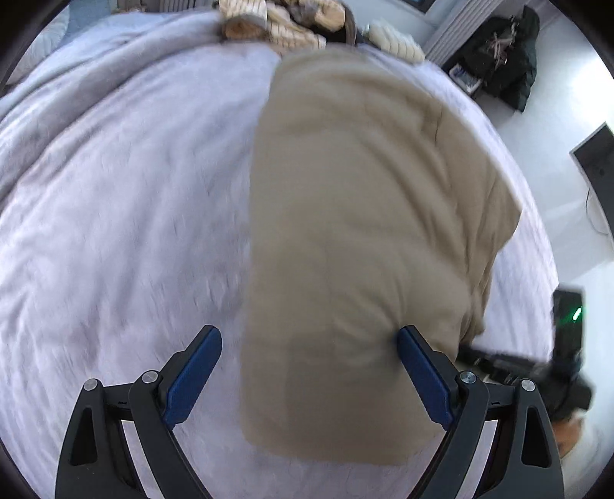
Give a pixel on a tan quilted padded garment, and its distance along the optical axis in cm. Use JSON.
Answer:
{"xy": [356, 230], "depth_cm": 11.1}

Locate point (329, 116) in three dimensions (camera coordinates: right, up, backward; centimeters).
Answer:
(1.3, 8.7, -12.4)

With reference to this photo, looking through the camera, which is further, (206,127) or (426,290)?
(206,127)

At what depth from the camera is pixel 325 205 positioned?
0.110 meters

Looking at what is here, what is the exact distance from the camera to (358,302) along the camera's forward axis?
104 millimetres

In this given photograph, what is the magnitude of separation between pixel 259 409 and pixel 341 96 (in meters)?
0.185

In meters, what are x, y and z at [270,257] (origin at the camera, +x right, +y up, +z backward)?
(-0.018, 0.001, -0.108)

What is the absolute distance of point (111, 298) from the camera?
0.163 meters

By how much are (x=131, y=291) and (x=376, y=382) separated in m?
0.212

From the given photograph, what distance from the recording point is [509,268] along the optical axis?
0.358 meters

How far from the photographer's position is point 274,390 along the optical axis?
0.097 metres

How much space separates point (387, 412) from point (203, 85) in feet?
1.584

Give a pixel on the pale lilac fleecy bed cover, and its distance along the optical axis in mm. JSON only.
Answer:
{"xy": [114, 214], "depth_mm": 190}

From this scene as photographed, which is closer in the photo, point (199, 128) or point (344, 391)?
point (344, 391)

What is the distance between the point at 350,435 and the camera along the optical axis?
0.094 meters

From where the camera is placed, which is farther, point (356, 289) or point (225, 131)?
point (225, 131)

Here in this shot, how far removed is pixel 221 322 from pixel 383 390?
14.1cm

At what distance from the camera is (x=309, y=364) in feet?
0.324

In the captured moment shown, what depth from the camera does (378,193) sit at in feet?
0.386
